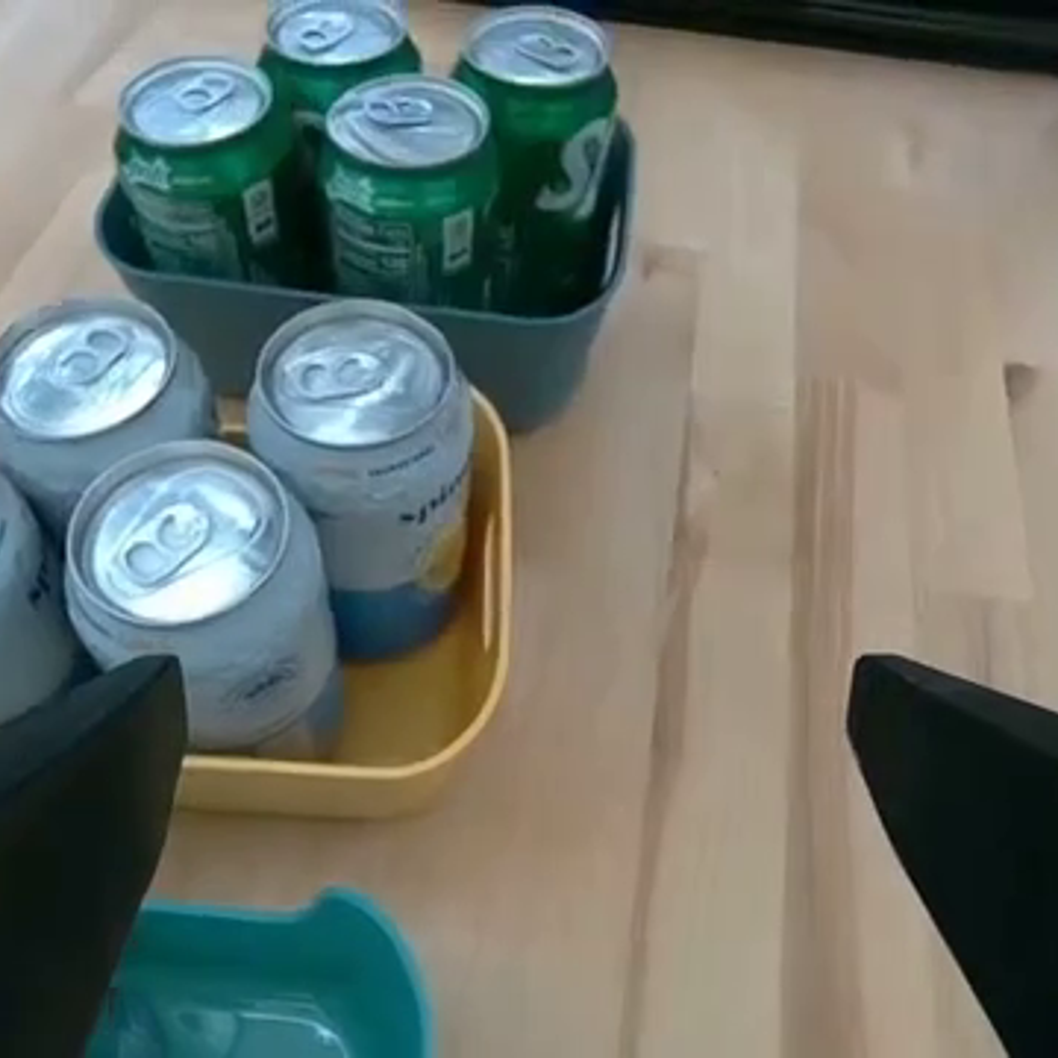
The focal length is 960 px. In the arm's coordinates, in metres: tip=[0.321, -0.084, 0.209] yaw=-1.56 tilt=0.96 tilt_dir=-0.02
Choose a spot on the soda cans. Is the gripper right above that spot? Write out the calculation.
Soda cans: at (354, 412)
Where the gripper would land: (452, 1012)
Offset right in the picture: about -0.032 m
Offset up in the picture: about 0.127 m
Picture right, in the arm's axes = (cos(yaw), sin(yaw)) = (cos(-1.56), sin(-1.56)) = (0.011, -1.000)
Picture up, in the arm's axes = (-sin(yaw), cos(yaw)) = (1.000, 0.011)
Move = offset right * picture right + offset up * picture up = -0.032 * (0.011, -1.000) + 0.127 * (1.000, 0.011) = (0.127, 0.033) m
Target = tip + move = (0.321, -0.084) + (0.127, 0.033) = (0.448, -0.051) m
Distance to move = sqrt(0.127^2 + 0.033^2) = 0.131 m
Lined up (within 0.02 m)? 0.131 >= 0.02, so no
